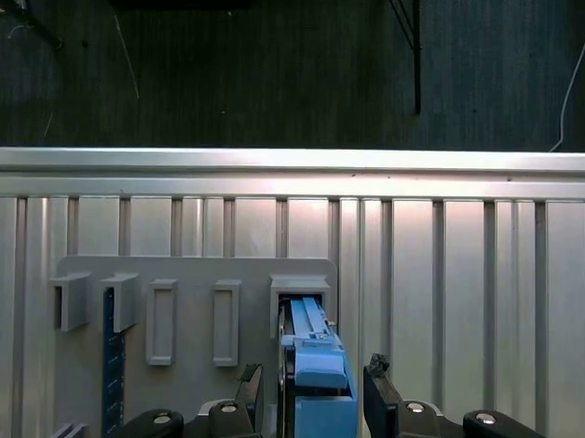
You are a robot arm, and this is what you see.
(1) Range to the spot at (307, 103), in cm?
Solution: 111.4 centimeters.
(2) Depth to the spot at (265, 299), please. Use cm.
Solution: 26.7 centimeters.
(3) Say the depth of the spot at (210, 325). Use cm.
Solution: 26.5 centimeters.
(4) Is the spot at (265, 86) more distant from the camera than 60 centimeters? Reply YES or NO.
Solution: YES.
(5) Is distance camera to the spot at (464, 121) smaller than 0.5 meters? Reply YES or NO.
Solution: NO.
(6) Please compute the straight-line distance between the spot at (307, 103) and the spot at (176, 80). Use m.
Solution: 0.404 meters.
